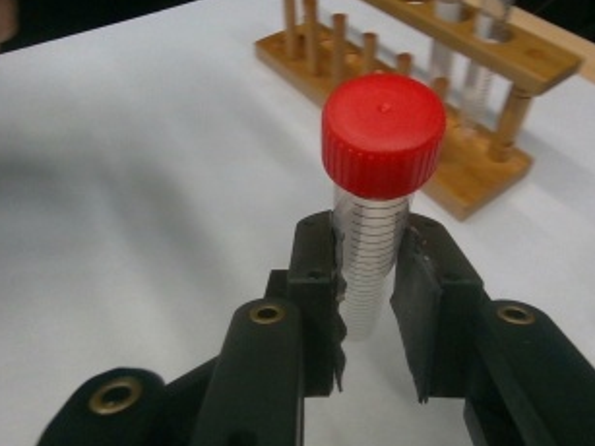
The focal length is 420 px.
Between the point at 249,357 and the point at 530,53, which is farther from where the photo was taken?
the point at 530,53

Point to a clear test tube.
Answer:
(371, 266)

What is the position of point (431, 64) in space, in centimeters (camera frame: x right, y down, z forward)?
(8.6, -10.2, 26.7)

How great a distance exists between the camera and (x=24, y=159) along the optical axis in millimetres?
311

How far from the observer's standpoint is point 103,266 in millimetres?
249

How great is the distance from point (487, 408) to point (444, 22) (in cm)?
22.9

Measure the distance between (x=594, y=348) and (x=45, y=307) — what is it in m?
0.286

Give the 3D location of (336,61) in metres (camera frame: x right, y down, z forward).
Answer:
(0.028, -0.114, 0.295)

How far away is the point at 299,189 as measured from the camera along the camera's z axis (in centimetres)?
28.0

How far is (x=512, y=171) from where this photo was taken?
0.257 m

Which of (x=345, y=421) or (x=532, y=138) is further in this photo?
(x=532, y=138)

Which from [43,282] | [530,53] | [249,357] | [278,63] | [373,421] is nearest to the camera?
[249,357]

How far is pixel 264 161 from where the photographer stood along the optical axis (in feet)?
0.977

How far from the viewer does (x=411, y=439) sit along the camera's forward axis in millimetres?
181

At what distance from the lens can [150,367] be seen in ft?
0.688

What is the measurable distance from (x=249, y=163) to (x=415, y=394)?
18.3 cm

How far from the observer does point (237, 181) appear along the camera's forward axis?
28.7 centimetres

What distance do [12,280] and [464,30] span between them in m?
0.291
